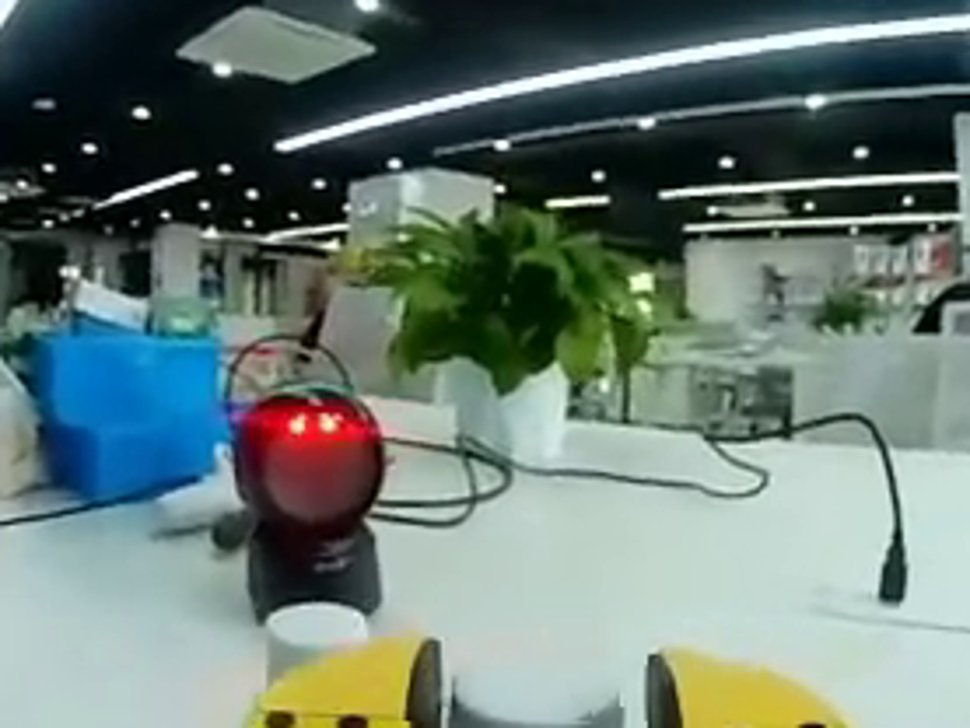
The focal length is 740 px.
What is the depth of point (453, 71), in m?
4.626
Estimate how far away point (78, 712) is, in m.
0.236
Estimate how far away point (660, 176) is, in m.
5.321
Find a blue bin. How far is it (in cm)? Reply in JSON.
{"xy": [127, 397], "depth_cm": 55.8}
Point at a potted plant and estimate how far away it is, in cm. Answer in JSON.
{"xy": [523, 309], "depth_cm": 82.7}
